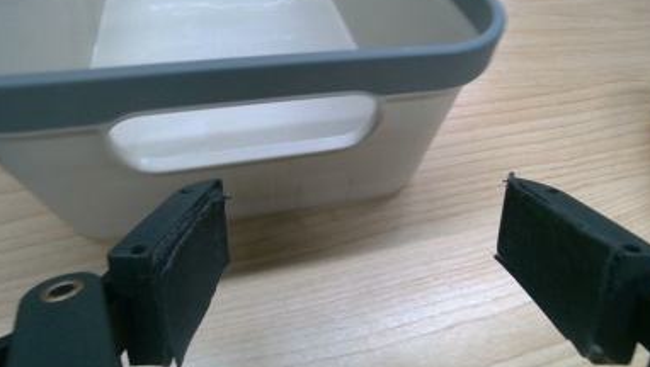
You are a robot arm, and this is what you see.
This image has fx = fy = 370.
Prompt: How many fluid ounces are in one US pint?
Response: 16 fluid ounces

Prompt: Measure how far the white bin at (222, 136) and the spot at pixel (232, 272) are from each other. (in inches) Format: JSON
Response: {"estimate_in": 3.2}

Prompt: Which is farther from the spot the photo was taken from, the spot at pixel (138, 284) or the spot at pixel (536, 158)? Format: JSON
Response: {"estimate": "spot at pixel (536, 158)"}

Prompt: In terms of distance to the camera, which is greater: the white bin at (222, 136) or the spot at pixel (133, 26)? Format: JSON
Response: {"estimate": "spot at pixel (133, 26)"}

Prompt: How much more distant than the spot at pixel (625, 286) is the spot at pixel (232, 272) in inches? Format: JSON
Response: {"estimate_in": 3.7}

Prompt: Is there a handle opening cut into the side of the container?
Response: Yes, there is an elongated handle opening in its side.

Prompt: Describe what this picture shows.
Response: A white plastic bin with a grey-blue rim sits on a light wood-grain surface, with the two dark jaws of an open gripper in the foreground.

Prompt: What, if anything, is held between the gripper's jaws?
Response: Nothing

